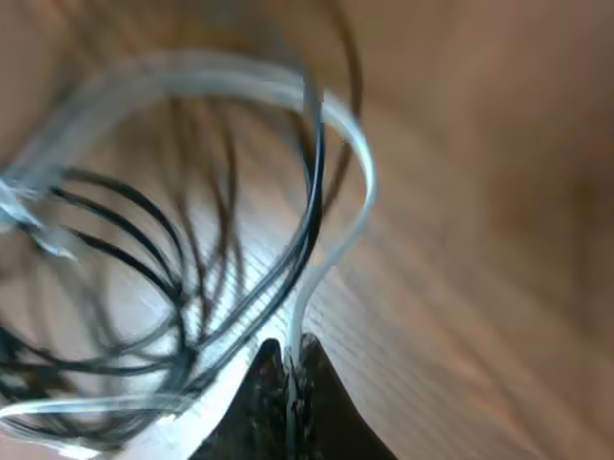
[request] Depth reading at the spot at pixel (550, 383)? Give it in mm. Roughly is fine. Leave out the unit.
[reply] 176
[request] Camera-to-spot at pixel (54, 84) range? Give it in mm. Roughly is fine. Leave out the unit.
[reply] 227
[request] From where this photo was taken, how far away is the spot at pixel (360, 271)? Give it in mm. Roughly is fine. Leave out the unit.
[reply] 192
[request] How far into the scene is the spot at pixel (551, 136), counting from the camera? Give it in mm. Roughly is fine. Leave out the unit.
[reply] 169
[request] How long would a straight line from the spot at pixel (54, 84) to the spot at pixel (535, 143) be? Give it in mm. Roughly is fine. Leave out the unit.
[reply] 247
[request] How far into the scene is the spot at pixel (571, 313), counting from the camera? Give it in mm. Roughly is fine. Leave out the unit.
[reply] 172
